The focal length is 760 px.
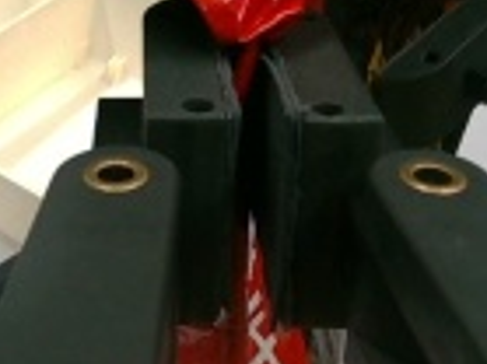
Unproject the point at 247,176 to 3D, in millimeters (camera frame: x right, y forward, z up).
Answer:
(0, 98, 1)

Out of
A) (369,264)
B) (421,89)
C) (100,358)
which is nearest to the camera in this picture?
(100,358)

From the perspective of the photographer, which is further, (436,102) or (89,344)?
(436,102)

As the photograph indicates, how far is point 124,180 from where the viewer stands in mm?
75

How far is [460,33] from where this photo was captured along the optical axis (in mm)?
147

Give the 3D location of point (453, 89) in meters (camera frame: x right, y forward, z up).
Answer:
(0.041, 0.151, 0.018)

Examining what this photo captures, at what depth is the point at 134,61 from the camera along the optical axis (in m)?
0.411

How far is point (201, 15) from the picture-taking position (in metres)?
0.102

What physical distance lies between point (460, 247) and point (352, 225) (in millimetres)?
16

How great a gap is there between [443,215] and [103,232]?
3.0 centimetres

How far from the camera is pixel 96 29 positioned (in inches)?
16.19

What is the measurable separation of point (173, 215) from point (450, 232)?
2.4cm

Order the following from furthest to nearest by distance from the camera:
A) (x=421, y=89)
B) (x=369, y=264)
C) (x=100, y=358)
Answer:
(x=421, y=89) → (x=369, y=264) → (x=100, y=358)

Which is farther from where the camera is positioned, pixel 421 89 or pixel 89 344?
pixel 421 89

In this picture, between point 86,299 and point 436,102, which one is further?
point 436,102

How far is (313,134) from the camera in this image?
0.256 ft

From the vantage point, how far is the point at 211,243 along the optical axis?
0.282ft

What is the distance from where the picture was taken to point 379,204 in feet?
0.238

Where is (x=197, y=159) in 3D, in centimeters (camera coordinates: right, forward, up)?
(-0.5, 8.2, 0.3)

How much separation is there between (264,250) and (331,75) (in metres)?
0.022

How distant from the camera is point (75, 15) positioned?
39.6cm
